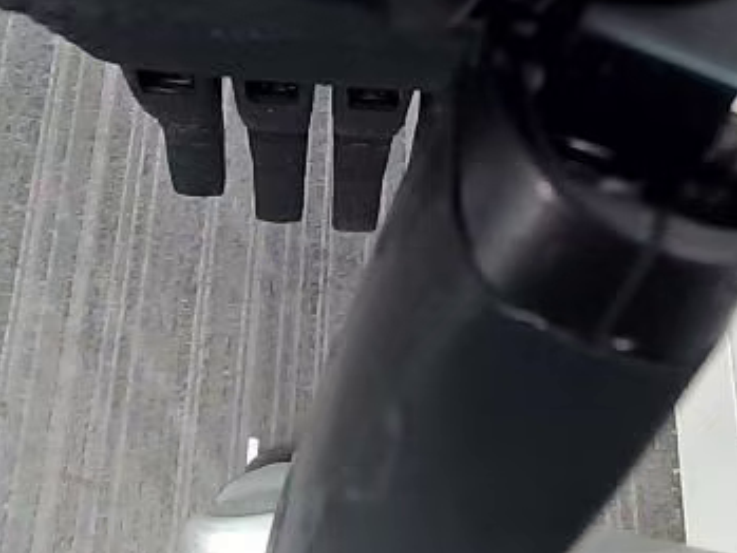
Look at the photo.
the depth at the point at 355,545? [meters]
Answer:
Seen from the camera, the point at 355,545 lies at a depth of 0.077 m.
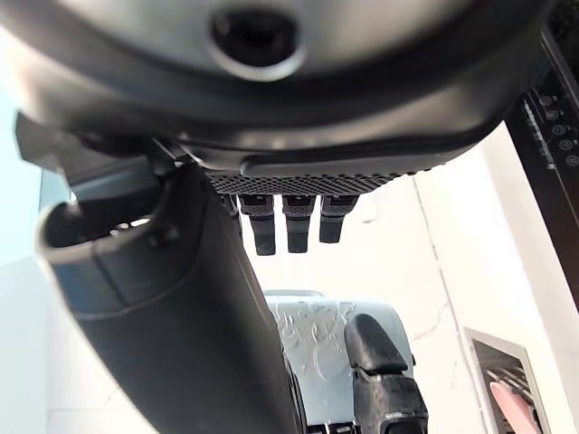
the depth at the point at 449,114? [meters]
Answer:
Seen from the camera, the point at 449,114 lies at a depth of 0.060 m.
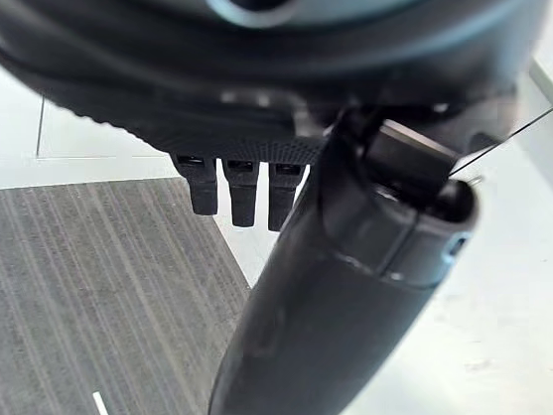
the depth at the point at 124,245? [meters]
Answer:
Seen from the camera, the point at 124,245 lies at a depth of 0.708 m.
